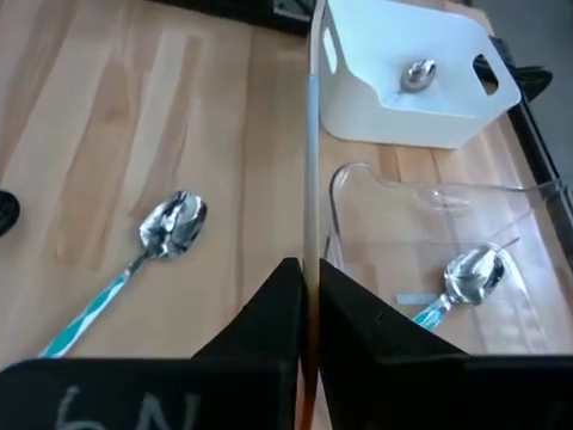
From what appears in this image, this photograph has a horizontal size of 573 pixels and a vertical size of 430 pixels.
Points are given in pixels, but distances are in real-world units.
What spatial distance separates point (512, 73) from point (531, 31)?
2.69 metres

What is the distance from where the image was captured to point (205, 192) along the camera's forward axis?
13.11 inches

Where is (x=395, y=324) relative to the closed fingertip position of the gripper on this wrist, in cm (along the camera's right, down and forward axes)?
(1.2, 0.2, -4.0)

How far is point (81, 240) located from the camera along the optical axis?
0.28 m

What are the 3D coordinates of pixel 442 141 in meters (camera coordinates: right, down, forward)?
(0.174, -0.082, 0.438)

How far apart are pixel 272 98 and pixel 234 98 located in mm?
42

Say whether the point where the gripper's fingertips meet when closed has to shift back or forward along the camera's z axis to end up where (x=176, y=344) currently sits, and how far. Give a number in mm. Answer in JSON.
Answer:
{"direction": "forward", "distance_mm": 157}

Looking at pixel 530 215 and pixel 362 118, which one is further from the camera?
pixel 530 215

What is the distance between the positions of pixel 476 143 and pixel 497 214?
3.95 inches

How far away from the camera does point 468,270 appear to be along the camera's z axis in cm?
34.0

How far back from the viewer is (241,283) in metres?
0.30

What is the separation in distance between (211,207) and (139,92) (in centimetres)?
14.2

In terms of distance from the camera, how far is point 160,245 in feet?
0.95

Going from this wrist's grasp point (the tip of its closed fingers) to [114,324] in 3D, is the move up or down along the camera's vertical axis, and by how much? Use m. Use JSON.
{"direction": "down", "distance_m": 0.057}

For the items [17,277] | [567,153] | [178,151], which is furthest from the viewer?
[567,153]

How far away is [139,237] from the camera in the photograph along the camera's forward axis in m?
0.30

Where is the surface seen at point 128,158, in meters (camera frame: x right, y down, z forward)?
(-0.136, -0.049, 0.328)

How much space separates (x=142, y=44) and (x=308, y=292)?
397mm

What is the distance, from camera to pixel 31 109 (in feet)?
1.07

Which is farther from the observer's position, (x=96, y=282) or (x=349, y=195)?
(x=349, y=195)

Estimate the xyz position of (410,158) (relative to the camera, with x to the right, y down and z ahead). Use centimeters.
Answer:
(13.5, -6.2, 42.8)

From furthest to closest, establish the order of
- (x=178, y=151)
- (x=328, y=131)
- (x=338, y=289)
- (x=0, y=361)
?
(x=328, y=131)
(x=178, y=151)
(x=0, y=361)
(x=338, y=289)

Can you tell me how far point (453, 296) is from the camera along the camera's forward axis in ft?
1.11

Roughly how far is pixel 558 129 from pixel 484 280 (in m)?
2.23

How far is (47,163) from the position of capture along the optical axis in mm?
305

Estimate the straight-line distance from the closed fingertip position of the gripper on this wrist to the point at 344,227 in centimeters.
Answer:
25.1

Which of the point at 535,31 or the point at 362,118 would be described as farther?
the point at 535,31
